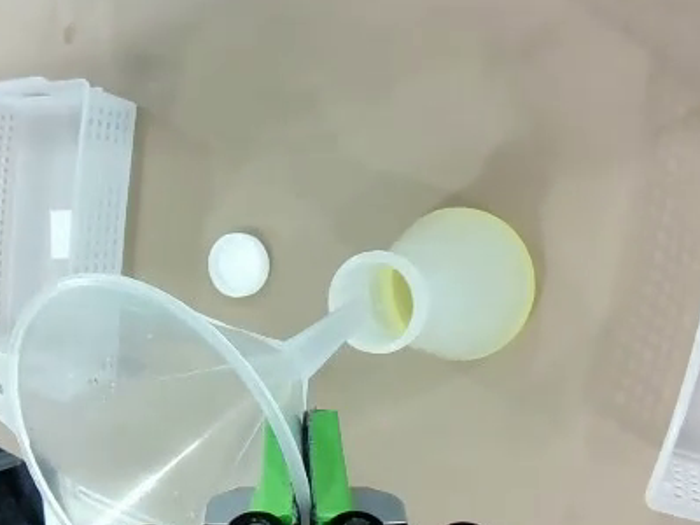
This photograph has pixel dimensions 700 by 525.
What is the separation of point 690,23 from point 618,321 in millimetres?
210

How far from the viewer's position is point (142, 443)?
0.164 m

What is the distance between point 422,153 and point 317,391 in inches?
7.92

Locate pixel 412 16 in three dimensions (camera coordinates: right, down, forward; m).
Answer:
(0.049, -0.185, 0.450)

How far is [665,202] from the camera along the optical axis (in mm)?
382

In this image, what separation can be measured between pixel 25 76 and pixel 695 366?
70.5cm

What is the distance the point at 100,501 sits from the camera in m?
0.159

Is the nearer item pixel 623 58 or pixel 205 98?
pixel 623 58

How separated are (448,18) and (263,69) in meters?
0.161

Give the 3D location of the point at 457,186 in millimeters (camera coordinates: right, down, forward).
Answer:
(77, -54, 442)

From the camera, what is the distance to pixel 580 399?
40.9 cm

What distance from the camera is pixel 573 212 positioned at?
1.341 feet

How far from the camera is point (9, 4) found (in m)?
0.653

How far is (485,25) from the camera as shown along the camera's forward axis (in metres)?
0.427

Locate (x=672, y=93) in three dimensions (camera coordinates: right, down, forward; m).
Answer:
(0.219, -0.113, 0.376)

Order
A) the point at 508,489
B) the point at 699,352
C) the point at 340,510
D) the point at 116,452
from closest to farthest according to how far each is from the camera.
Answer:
the point at 340,510 < the point at 116,452 < the point at 699,352 < the point at 508,489

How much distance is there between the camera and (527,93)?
16.46 inches

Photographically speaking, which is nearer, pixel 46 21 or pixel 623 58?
pixel 623 58

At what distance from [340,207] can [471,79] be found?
13.8 centimetres

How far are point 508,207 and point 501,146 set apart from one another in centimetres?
4.3

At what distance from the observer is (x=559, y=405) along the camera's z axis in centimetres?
41.6

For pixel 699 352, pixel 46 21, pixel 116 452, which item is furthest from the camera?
pixel 46 21

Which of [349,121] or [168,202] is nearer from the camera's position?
[349,121]
